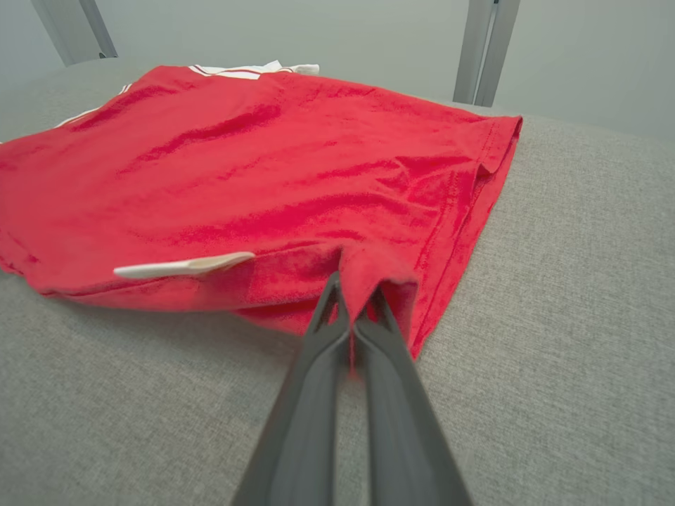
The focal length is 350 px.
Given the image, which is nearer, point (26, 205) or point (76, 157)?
point (26, 205)

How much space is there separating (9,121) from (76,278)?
0.35 metres

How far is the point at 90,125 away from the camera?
346 millimetres

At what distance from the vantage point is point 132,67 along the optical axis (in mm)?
493

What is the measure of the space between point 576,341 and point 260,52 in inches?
32.44

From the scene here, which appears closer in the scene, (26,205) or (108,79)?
(26,205)

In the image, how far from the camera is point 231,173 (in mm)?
266

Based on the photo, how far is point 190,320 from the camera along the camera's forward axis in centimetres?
19.0

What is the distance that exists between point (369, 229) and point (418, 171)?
0.220ft

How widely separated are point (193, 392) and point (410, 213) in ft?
0.52

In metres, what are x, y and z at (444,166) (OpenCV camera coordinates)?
(0.076, -0.061, 0.248)

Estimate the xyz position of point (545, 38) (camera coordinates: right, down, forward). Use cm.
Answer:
(32.2, -33.3, 52.5)

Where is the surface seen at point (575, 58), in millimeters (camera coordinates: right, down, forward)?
(367, -300, 522)

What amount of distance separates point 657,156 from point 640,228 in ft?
0.41

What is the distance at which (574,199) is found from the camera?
0.795ft

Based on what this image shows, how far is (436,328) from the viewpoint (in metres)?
0.18

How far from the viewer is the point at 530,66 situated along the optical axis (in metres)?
0.56

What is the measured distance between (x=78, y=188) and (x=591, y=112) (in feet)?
2.32

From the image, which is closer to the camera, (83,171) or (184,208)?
(184,208)

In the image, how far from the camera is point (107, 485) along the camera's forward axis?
0.491 ft

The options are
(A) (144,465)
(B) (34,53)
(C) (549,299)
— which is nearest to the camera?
(A) (144,465)

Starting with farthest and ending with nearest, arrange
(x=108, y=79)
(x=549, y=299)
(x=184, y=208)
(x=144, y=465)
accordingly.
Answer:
(x=108, y=79) → (x=184, y=208) → (x=549, y=299) → (x=144, y=465)

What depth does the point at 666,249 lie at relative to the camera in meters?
0.21
